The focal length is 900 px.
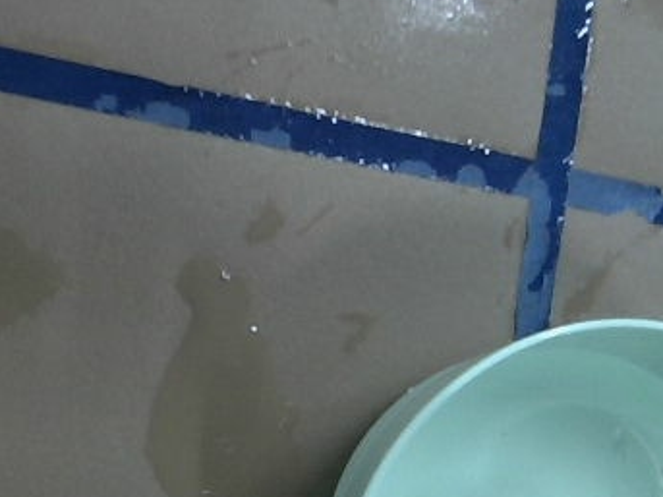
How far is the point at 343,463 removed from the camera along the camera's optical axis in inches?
8.30

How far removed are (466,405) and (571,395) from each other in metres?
0.03

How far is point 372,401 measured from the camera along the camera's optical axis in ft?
0.70

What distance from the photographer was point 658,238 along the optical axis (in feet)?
0.78

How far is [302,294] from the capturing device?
20.9cm

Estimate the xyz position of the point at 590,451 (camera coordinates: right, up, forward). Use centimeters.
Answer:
(6.1, -4.8, 21.9)

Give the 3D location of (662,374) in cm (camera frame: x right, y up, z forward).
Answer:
(7.1, -2.7, 20.3)

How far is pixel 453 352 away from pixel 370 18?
0.271ft

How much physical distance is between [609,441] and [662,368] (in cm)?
2.7

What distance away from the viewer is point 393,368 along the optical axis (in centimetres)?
21.5

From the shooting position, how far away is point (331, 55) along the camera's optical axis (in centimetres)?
21.4

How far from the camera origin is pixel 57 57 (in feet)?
0.64

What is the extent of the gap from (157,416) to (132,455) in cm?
1.0

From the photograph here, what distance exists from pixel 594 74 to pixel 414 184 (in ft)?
0.18

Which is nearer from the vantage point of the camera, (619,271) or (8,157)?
(8,157)

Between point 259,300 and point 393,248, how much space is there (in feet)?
0.11

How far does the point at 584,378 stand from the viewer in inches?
8.22

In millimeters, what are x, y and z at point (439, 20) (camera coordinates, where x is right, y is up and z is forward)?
(26, 55, 222)

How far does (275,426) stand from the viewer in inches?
8.13
